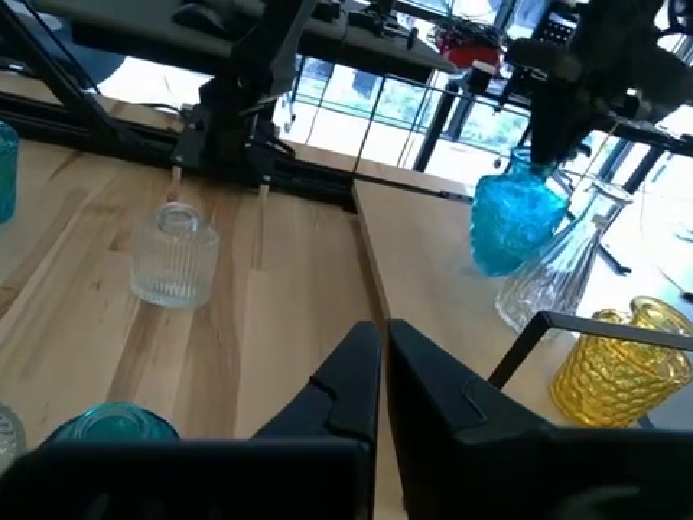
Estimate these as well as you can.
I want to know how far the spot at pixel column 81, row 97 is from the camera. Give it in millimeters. 524 mm
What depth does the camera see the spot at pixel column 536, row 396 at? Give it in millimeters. 376 mm
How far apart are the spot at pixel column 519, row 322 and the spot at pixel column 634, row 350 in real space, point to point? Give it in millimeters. 117 mm
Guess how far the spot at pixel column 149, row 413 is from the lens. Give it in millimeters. 220 mm
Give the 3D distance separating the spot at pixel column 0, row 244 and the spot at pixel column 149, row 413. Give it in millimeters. 280 mm
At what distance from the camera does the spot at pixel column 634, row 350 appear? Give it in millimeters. 327 mm
